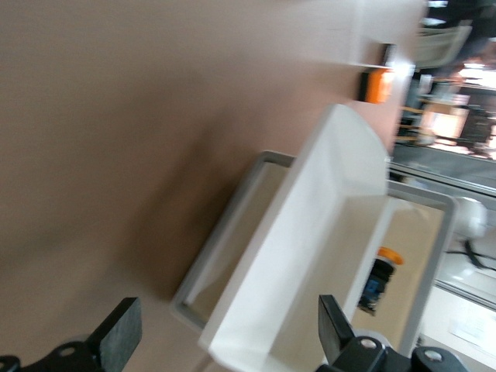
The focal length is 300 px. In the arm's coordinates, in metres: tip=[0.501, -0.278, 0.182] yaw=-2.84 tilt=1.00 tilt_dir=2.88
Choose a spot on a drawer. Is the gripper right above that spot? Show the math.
Drawer: at (325, 232)
Where the gripper would land: (65, 194)
Offset right in the picture ≈ 0.233 m
Offset up in the picture ≈ -0.127 m
Picture right, in the arm's axes = (cos(yaw), sin(yaw)) = (cos(-2.84), sin(-2.84)) = (-0.955, -0.297)
Picture up, in the arm's axes = (-sin(yaw), cos(yaw)) = (0.297, -0.955)
Move = offset right × picture right + offset up × picture up = 0.233 × (-0.955, -0.297) + (-0.127) × (0.297, -0.955) = (-0.260, 0.052) m
Target = tip + move = (0.501, -0.278) + (-0.260, 0.052) = (0.241, -0.226) m
Length of the move = √((-0.260)² + 0.052²) = 0.265 m
Lined up (within 0.02 m)? 0.265 ≥ 0.02, so no
